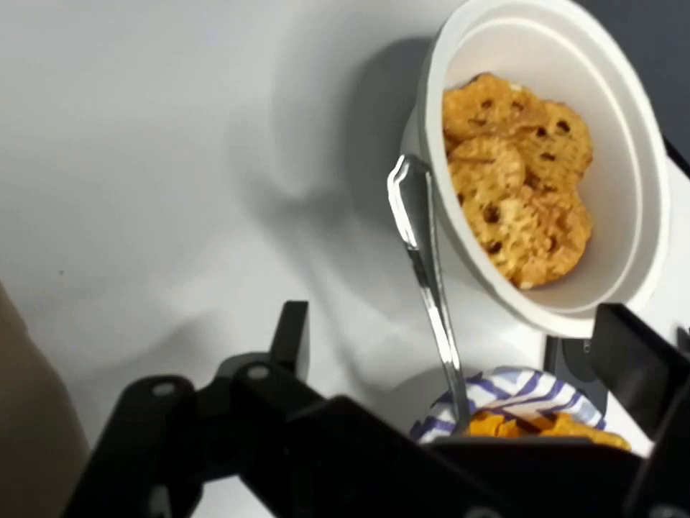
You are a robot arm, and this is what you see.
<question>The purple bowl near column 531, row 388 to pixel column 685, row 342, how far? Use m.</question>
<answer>0.199</answer>
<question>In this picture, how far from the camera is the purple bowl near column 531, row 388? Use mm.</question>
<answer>229</answer>
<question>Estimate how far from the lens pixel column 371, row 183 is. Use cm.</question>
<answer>24.7</answer>
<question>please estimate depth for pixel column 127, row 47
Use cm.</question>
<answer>19.9</answer>
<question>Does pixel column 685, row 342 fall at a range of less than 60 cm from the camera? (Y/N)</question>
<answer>Y.</answer>
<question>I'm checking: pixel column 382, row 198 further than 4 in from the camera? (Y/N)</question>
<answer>Y.</answer>
